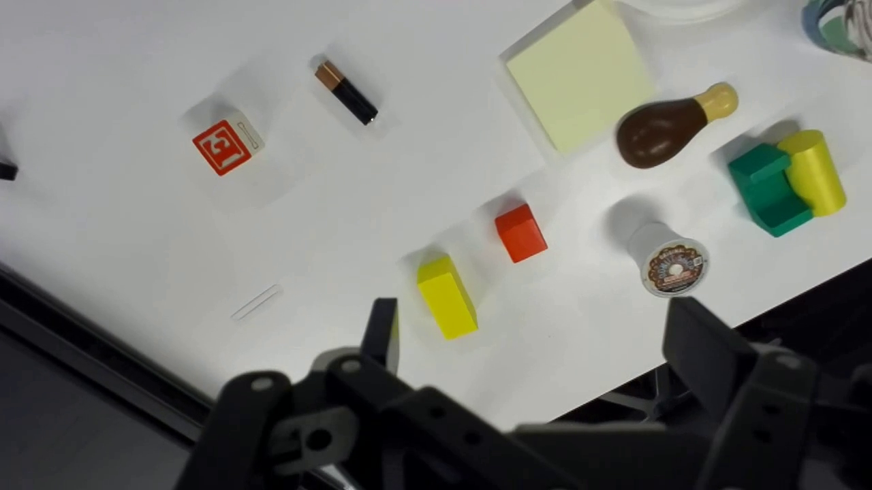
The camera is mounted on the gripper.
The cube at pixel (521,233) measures 2.8 centimetres across.
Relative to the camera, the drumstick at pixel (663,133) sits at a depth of 35.1 centimetres.
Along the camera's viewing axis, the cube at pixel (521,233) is 36.9 centimetres out.
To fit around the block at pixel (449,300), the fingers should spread 3.4 centimetres.
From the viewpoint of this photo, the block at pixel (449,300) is 39.8 centimetres away.
